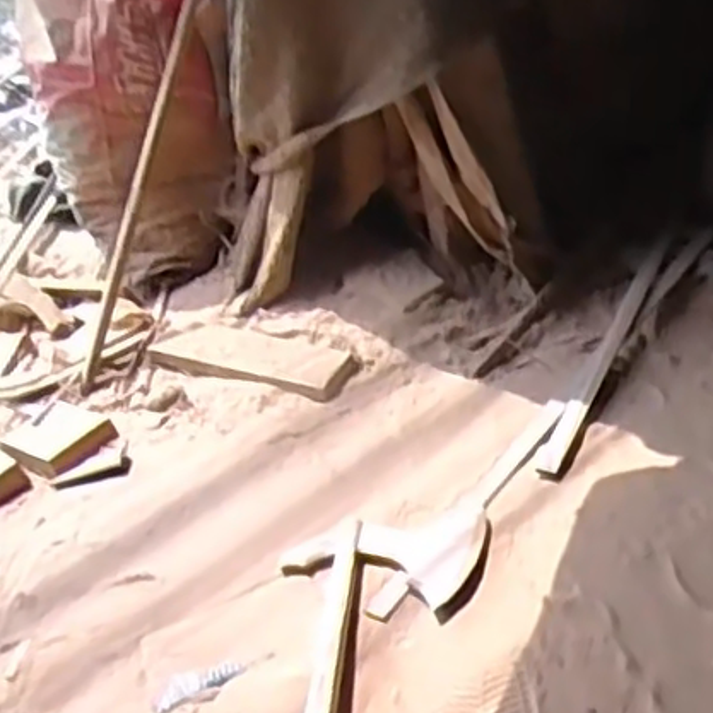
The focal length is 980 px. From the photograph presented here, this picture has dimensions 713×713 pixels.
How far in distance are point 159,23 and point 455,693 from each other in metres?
1.045

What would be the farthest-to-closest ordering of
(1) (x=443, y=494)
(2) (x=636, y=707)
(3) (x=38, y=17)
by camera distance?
1. (3) (x=38, y=17)
2. (1) (x=443, y=494)
3. (2) (x=636, y=707)

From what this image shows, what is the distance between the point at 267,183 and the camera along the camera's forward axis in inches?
61.75

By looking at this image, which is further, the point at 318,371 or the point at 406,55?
the point at 318,371

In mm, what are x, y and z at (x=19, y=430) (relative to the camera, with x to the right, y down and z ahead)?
(-469, 109, 1479)

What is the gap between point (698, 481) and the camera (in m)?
1.174

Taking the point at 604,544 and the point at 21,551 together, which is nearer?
the point at 604,544

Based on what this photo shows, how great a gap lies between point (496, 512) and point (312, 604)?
248 mm

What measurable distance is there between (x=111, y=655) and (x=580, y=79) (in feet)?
3.347

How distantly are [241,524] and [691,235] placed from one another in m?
0.874

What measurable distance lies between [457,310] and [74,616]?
0.712 metres

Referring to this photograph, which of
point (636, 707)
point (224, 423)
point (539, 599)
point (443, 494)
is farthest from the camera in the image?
point (224, 423)

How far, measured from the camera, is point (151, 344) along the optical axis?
1596 mm

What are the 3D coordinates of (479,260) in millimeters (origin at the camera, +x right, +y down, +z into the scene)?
(207, -156, 1614)

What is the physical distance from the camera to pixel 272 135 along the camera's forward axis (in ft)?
5.044

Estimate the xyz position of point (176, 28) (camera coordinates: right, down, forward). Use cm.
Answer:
(-25.1, -47.4, 151.9)

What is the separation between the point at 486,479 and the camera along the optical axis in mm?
1234

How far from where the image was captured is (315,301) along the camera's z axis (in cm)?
160.2

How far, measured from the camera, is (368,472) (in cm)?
128.3

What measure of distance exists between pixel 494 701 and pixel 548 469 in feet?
1.103

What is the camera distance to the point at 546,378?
1.371 metres

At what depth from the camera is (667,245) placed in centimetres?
157.4
